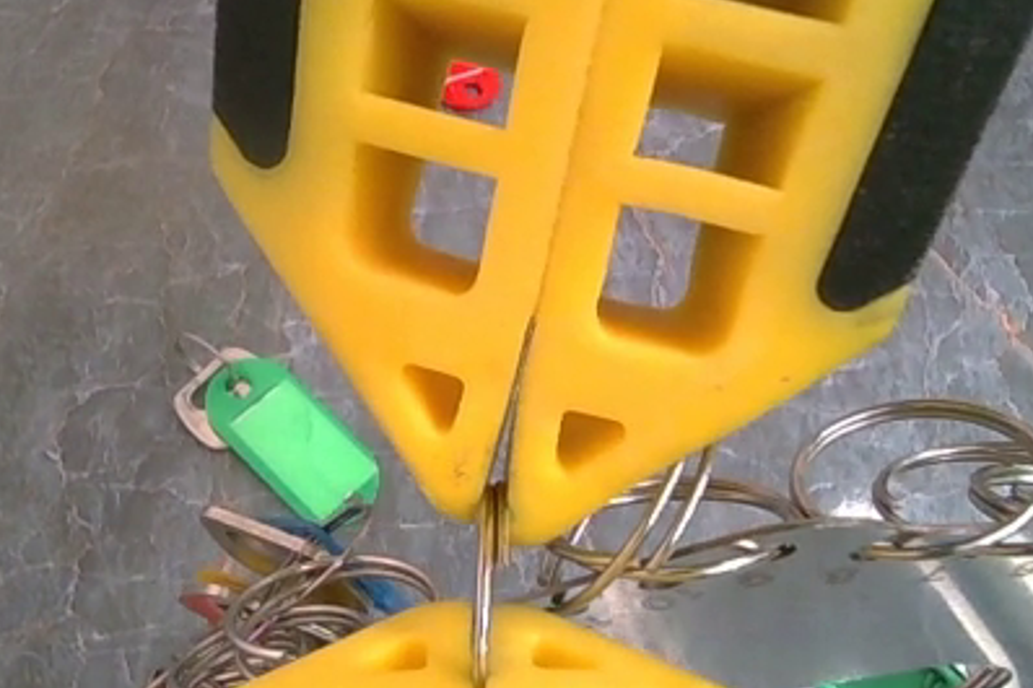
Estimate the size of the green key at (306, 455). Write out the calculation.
Actual size ≈ 4.5 cm
Edge pixels: (223, 369), (351, 502)
Size in the image = √((351 − 223)² + (502 − 369)²) = 185 px
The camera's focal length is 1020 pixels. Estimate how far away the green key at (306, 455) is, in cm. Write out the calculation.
Depth = focal length × actual size ÷ size in the image = 1020 × 4.5 ÷ 185 = 24.8 cm
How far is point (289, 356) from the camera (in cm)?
25.4
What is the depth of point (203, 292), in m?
0.262
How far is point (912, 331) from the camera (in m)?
0.275
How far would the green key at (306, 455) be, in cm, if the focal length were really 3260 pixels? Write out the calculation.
Depth = focal length × actual size ÷ size in the image = 3260 × 4.5 ÷ 185 = 79.3 cm
